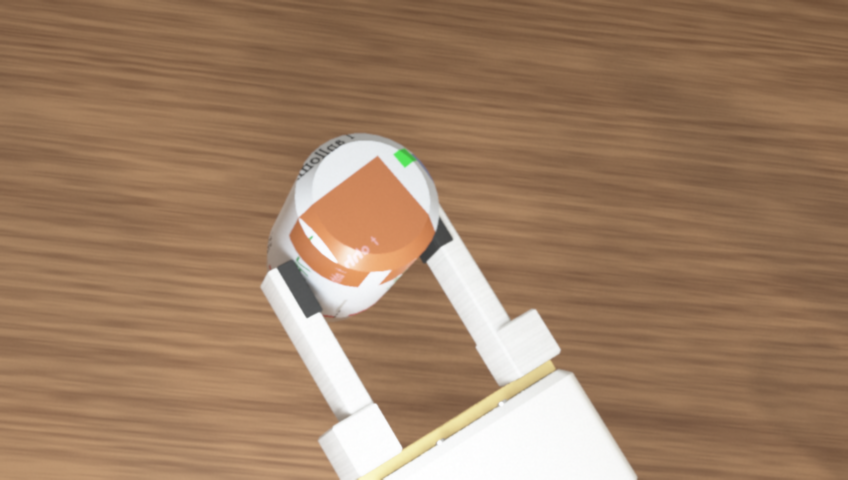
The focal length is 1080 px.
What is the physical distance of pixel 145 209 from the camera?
0.715 metres

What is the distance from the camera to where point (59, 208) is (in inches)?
27.83

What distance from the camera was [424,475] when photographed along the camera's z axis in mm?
448

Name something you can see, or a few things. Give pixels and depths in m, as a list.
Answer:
- jar [355, 221]: 0.443 m

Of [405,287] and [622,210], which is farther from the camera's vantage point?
[622,210]

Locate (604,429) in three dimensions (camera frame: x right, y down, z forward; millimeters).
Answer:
(80, 84, 480)

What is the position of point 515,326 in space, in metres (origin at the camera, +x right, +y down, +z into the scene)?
(0.041, 0.039, 0.486)

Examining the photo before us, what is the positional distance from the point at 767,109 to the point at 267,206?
38.5cm

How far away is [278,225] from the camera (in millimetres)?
484

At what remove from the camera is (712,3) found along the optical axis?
2.796 ft

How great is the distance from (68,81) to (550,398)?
1.450 feet

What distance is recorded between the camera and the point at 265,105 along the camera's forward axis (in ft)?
2.491

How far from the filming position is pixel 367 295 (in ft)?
1.577

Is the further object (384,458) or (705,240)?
(705,240)

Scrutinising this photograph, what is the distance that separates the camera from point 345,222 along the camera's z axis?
442 mm

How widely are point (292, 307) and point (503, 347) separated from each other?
9.7 cm

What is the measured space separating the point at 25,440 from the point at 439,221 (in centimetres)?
31.5
